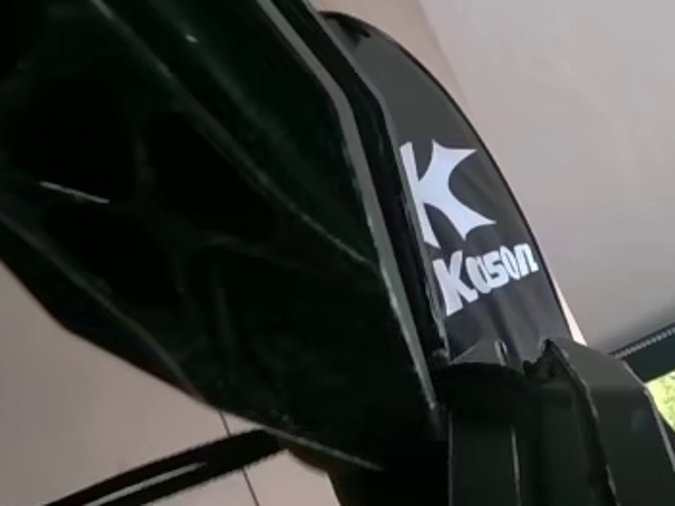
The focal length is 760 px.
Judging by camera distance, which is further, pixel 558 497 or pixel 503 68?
pixel 503 68

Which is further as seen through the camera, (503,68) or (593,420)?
(503,68)

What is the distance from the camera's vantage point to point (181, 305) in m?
0.063

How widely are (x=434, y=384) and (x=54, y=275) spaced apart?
0.033 m

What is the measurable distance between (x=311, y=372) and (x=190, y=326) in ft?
0.038

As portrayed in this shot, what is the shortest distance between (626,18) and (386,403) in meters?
0.738

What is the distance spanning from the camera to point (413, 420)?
0.230 feet

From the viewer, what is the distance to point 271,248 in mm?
63

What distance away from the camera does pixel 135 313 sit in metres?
0.063

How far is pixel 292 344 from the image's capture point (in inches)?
2.66

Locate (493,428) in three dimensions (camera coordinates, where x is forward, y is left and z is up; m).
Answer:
(0.067, -0.014, -0.016)

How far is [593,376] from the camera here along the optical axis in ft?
0.234

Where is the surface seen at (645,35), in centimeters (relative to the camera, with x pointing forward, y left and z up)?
(71.0, -29.8, 21.2)

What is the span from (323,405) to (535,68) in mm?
730

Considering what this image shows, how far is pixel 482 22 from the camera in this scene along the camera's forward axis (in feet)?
2.481

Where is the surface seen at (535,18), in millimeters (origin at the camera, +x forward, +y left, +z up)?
(739, -197, 233)

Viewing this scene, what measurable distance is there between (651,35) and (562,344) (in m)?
0.723

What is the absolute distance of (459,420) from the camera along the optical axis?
6.8 centimetres

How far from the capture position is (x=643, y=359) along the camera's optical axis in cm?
72.6

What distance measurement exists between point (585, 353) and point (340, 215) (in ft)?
0.106
